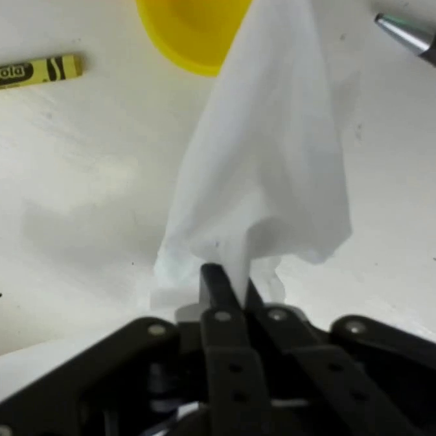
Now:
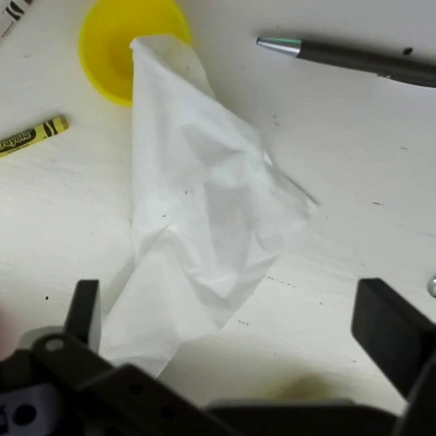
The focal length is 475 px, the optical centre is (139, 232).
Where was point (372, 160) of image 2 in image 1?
out of view
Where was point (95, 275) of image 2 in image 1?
[71, 278]
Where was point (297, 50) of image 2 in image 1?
[425, 46]
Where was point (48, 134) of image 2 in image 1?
[52, 77]
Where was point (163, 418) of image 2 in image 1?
on the gripper
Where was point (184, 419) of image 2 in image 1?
on the gripper
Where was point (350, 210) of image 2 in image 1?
[405, 261]
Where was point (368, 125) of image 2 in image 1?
out of view
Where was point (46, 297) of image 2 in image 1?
out of view
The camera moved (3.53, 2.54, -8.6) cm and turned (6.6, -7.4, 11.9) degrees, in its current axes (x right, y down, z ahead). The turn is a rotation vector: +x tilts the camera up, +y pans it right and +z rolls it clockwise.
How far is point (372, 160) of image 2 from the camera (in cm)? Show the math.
Same point in image 1: out of view, so can't triangulate
Depth by eye ≈ 30.9 cm
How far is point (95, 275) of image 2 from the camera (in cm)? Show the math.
Same point in image 1: (71, 278)
Lens distortion: small
Without the rotation = (71, 278) rotated by (-6.6, 7.4, -11.9) degrees = (148, 340)
Parallax in y = 340 - 275 = 65 px
Pixels from centre = 340 - 232 = 108 px
Depth = (focal length × move down - pixels from centre × move ahead) / parallax = (475 × 2.54 - 108 × (-8.6)) / 65 = (1206.5 - (-928.8)) / 65 = 2135.3 / 65 = 32.9 cm
